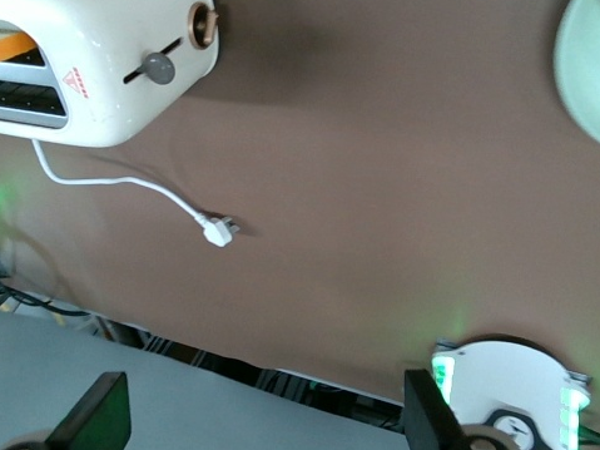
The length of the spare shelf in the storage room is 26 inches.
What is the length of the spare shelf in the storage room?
The spare shelf is 26 inches long.

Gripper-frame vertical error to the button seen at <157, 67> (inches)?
up 5

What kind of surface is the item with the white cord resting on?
A plain brown surface

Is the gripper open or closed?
The gripper is open.

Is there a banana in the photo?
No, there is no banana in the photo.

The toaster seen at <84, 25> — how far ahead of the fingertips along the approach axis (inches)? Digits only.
7

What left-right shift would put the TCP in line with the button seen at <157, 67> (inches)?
left 4

